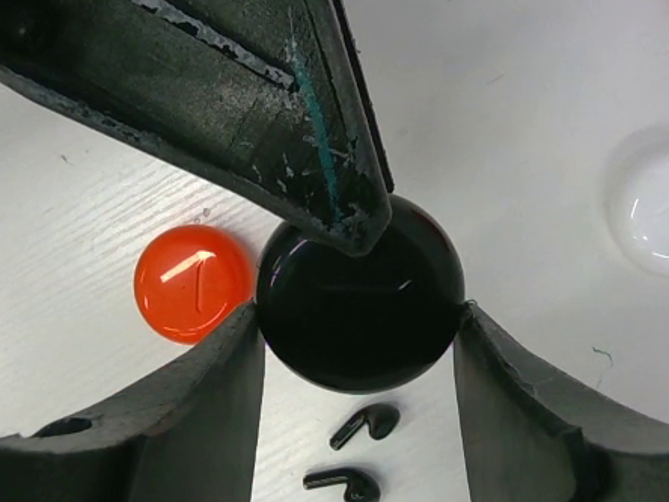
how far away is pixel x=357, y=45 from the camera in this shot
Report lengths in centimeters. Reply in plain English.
The distance from the camera to pixel x=357, y=45 is 24.6 centimeters.
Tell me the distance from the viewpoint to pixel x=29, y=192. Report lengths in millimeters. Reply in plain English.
From the lens, pixel x=29, y=192 is about 264 millimeters away.
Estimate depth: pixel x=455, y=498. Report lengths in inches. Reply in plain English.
The camera sees pixel x=455, y=498 at a depth of 9.7 inches.
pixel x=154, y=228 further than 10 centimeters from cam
yes
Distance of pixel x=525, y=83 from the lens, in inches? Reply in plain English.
The distance between the lens and pixel x=525, y=83 is 9.4 inches.
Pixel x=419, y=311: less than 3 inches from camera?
no
